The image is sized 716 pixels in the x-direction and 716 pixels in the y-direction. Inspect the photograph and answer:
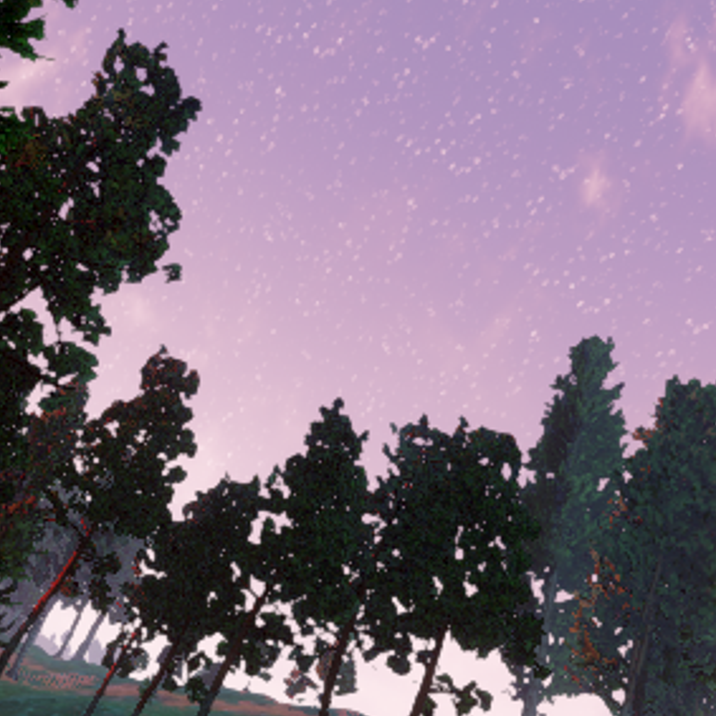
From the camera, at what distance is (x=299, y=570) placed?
5823 cm

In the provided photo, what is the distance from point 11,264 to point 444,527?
3809 cm

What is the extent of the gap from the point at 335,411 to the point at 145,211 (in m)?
21.4

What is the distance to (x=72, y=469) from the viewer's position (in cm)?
5733

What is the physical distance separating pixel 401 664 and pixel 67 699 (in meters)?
32.8

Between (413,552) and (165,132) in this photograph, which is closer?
(165,132)

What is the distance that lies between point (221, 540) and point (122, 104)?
3431cm

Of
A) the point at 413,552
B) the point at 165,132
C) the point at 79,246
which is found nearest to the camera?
the point at 79,246

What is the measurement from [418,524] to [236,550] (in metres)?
14.3

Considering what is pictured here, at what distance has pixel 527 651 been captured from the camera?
202 ft

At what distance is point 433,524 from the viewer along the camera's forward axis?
2619 inches

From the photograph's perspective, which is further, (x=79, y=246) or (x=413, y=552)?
(x=413, y=552)

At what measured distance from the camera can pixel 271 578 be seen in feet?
192

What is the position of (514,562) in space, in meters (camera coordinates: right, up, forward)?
(10.62, -14.75, 64.71)

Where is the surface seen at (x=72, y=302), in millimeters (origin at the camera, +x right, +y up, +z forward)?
(-19610, 3824, 52182)

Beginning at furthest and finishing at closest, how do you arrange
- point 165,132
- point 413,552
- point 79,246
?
1. point 413,552
2. point 165,132
3. point 79,246

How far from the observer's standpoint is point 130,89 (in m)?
54.5

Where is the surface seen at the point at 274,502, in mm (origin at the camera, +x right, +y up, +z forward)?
(-6562, -10177, 59280)

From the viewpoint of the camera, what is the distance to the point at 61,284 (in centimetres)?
5418

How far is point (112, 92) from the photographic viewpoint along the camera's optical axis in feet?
181

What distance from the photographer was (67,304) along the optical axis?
171 ft

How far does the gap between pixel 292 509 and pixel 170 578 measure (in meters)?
14.9

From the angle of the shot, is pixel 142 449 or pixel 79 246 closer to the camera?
pixel 79 246
